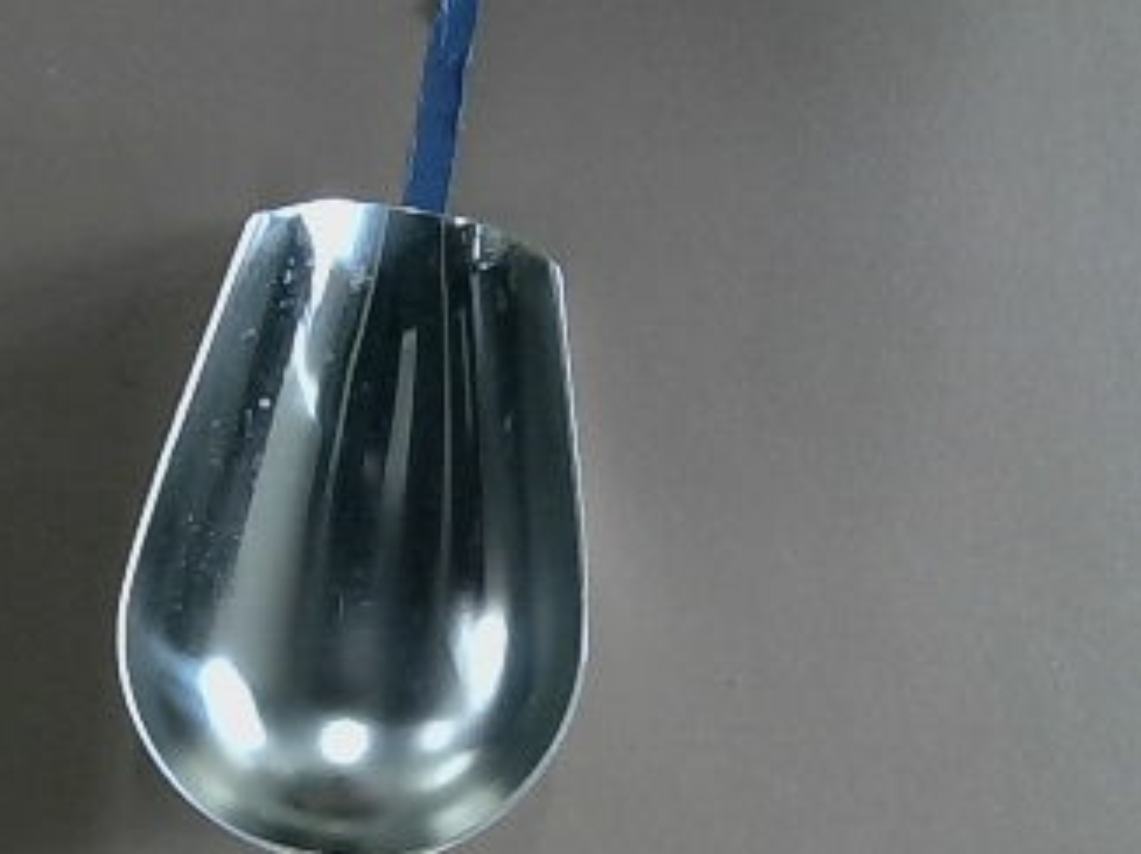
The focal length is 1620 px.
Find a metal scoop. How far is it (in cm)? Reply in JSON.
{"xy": [358, 586], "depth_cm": 35.0}
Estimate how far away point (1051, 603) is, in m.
0.38
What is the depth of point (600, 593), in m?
0.38
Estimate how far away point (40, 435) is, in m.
0.38
